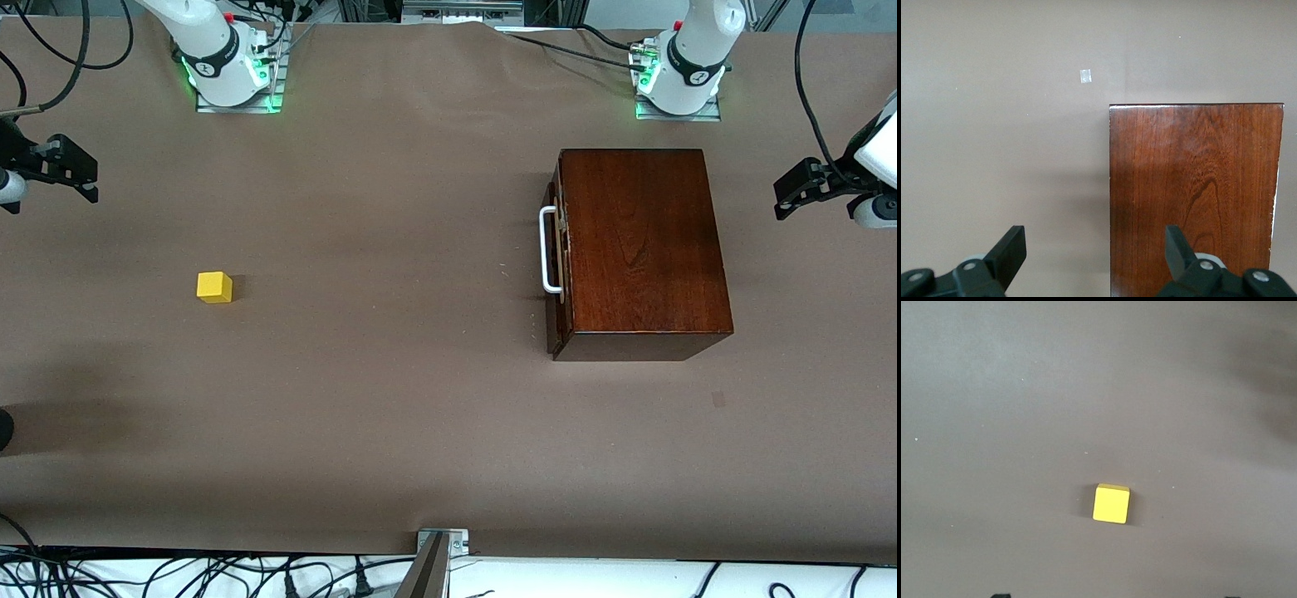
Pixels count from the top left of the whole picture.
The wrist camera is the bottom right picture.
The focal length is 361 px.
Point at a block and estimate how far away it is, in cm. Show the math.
Pixel: (1112, 502)
Opposite edges: (1109, 522), (1113, 484)
Size in pixels = √((1113 - 1109)² + (522 - 484)²) = 38 px
Real size ≈ 5.6 cm
Distance from the camera = focal length × real size / size in pixels = 361 × 5.6 / 38 = 53.2 cm
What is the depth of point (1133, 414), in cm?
57.3
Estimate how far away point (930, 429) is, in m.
0.56
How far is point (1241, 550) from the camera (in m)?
0.61
